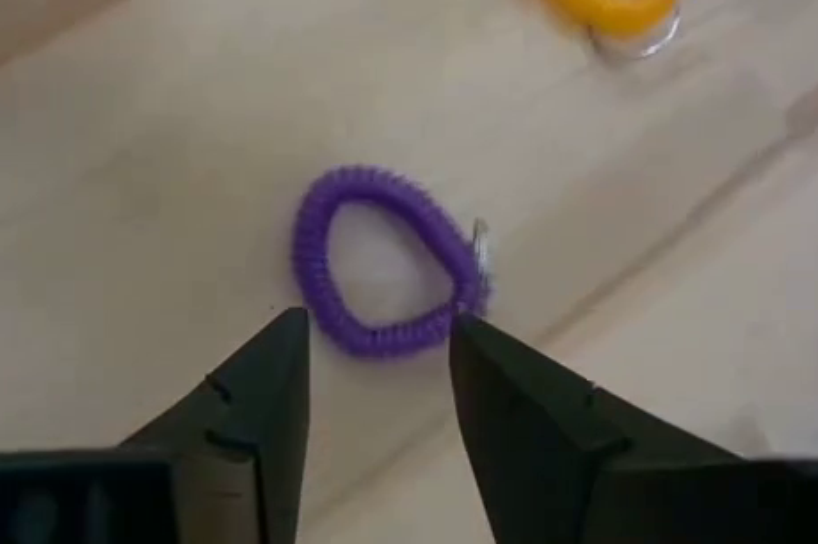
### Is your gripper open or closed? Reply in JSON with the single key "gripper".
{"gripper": "open"}

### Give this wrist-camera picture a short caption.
Gripper above a purple coiled loop

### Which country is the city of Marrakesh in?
Morocco

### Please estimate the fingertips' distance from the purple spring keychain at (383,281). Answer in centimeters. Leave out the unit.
5.0

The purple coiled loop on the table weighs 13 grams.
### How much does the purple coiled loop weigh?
13 grams

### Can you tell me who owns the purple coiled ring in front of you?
I can't tell who owns it from a photo.

